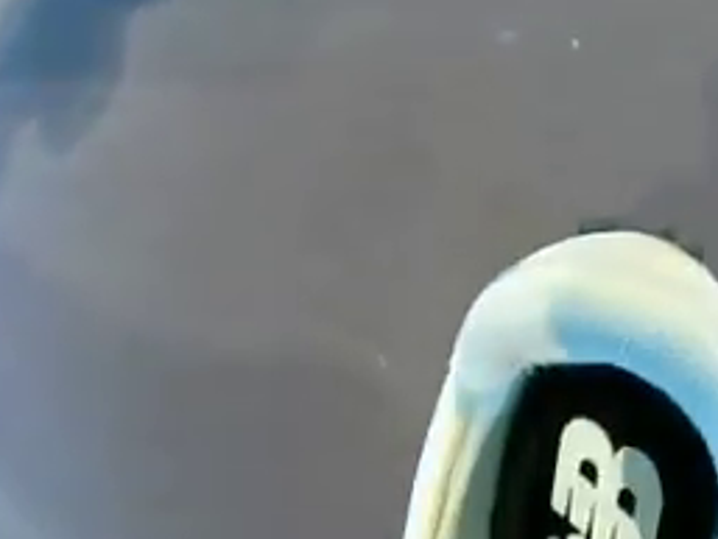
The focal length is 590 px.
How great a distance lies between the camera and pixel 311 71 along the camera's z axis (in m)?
0.241

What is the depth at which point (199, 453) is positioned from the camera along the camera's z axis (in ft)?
0.742

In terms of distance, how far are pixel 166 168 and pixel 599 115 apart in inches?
7.34

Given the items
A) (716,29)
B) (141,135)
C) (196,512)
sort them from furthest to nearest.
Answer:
(141,135) > (196,512) > (716,29)

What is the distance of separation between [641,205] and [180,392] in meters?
0.190

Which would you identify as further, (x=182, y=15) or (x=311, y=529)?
(x=182, y=15)

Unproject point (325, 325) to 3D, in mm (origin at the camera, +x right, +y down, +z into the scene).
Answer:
(-12, 19, 212)

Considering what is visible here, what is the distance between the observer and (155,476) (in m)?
0.235

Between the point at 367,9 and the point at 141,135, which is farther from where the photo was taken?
the point at 141,135

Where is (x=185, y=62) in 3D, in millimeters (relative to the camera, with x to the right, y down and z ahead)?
(-94, -102, 275)

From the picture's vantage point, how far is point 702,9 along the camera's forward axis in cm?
18.4

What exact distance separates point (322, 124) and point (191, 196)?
0.066m

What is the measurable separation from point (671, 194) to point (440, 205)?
7.9 cm

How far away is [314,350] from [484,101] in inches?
4.20

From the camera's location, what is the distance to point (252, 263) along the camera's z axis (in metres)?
0.230

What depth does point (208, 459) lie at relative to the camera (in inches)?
8.82

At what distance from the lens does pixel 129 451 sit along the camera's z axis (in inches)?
9.56

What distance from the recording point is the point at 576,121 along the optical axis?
192 mm

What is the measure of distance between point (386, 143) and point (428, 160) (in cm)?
1.9

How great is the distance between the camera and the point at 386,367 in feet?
0.655

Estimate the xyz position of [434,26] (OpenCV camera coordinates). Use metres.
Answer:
(0.022, -0.097, 0.223)

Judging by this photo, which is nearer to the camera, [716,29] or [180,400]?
[716,29]

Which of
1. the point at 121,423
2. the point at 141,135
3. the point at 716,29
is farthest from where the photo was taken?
the point at 141,135
